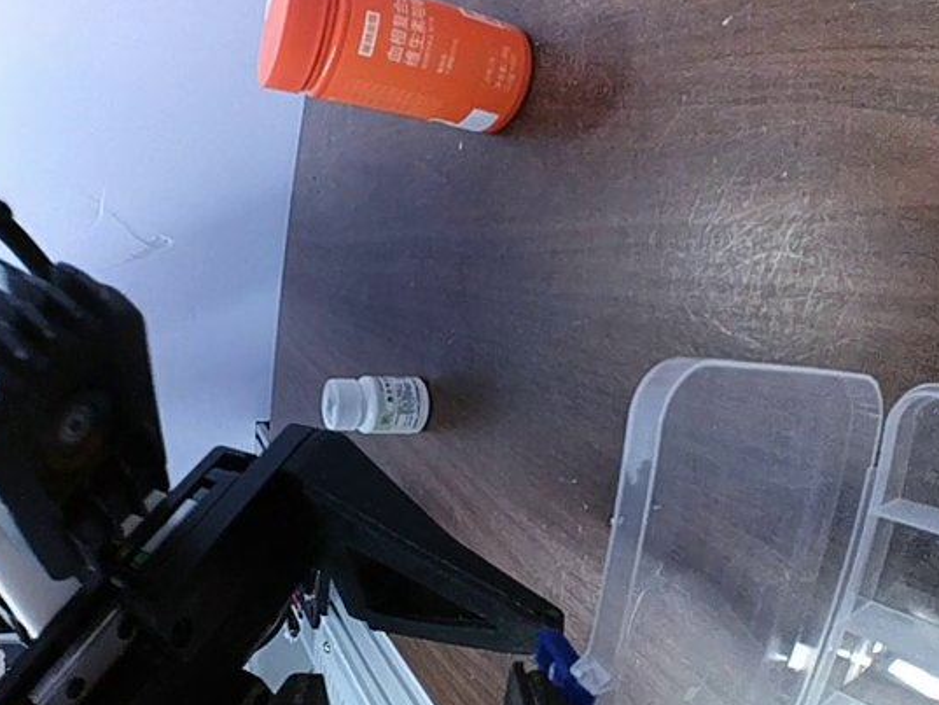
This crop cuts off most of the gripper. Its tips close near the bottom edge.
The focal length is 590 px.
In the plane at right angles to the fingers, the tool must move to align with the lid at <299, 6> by 41 mm left and 138 mm up.
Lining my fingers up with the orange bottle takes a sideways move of 23 mm left.
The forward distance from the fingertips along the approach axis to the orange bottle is 164 mm.
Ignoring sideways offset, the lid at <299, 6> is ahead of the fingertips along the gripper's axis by 158 mm.
